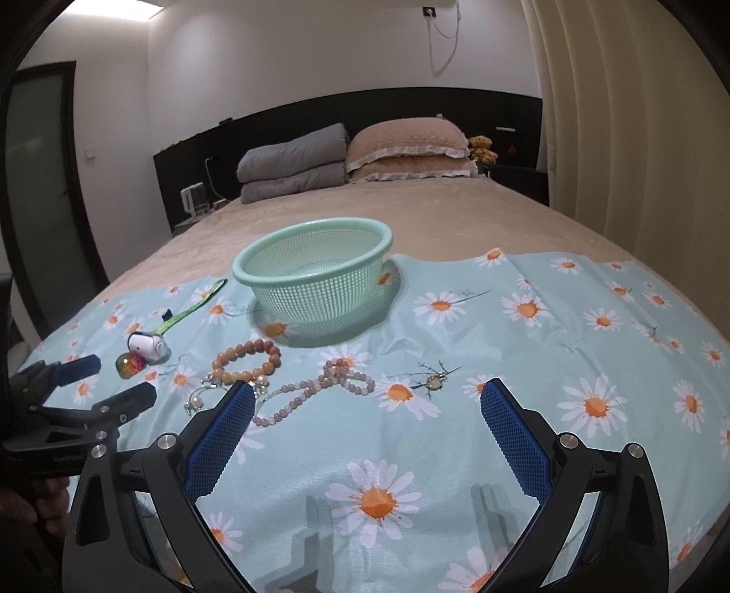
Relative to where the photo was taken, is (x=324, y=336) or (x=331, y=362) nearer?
(x=331, y=362)

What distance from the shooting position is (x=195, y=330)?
1.116ft

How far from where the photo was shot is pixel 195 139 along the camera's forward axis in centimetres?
159.2

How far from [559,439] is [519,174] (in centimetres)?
177.4

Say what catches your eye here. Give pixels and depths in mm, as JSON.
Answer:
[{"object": "small pendant", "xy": [434, 382], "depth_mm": 234}]

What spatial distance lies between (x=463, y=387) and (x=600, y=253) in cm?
49.1

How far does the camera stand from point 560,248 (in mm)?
431

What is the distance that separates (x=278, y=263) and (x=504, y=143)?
5.909 feet

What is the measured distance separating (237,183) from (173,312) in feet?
5.627

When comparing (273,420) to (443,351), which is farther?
(443,351)

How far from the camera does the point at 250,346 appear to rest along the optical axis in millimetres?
300

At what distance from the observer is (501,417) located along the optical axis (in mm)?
88

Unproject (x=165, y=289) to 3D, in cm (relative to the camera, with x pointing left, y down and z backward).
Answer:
(41.6, -3.0, -48.5)

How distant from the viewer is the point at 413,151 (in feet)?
4.130

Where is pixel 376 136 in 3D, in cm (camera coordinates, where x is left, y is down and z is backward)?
(-7.1, -88.7, -130.1)

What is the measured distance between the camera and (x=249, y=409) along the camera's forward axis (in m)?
0.101

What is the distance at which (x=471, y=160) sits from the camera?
1265mm
